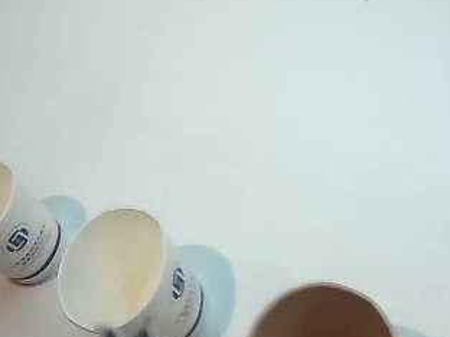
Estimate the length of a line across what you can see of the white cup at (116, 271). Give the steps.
Real size: about 9.1 cm
Opposite edges: (64, 257), (202, 294)
Size in pixels = sqrt((202 - 64)^2 + (294 - 257)^2) = 143 px
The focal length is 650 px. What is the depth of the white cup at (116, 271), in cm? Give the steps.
Distance from the camera = focal length * real size / size in pixels = 650 * 9.1 / 143 = 41.4 cm
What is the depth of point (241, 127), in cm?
51.6
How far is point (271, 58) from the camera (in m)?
0.547
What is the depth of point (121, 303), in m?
0.415
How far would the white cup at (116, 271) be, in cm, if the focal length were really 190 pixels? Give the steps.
Distance from the camera = focal length * real size / size in pixels = 190 * 9.1 / 143 = 12.1 cm
